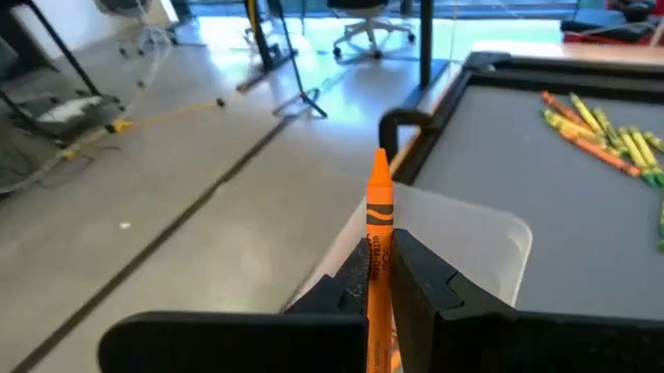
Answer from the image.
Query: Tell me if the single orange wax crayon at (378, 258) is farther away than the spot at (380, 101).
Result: No.
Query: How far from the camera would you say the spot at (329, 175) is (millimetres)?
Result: Maybe 1677mm.
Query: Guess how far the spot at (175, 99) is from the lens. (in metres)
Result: 2.62m, roughly.
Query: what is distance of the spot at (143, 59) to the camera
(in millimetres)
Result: Its depth is about 3463mm.
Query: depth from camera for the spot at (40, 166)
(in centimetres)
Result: That's 217cm.
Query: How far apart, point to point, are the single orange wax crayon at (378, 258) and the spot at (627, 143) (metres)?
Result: Best guess: 0.42m.
